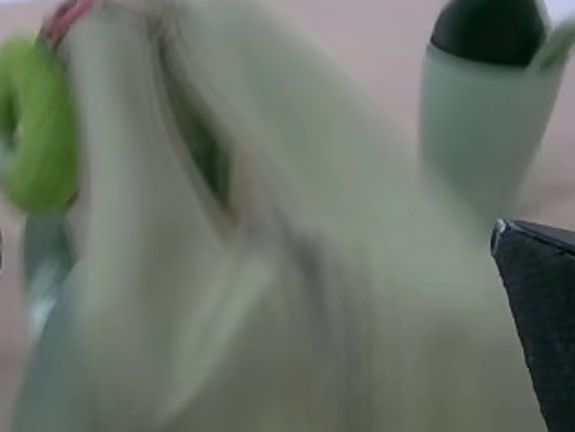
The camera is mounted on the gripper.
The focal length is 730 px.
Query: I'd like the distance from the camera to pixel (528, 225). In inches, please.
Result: 4.2 in from the camera.
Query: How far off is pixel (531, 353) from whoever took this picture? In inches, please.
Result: Close to 4.0 in.
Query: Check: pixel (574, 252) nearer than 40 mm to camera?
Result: no
